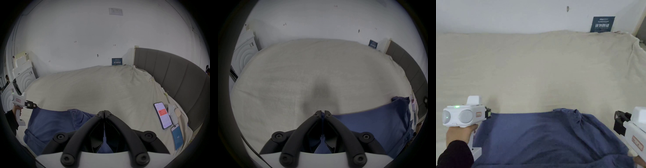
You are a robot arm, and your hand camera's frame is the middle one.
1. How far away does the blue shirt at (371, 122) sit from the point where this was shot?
11.7 centimeters
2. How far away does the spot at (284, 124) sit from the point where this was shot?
11.2 centimeters
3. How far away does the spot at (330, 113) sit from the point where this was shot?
9.5 centimeters
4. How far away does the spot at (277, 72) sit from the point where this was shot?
21.1 centimeters
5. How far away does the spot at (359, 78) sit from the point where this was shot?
20.4 centimeters
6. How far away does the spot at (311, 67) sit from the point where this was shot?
22.8 centimeters
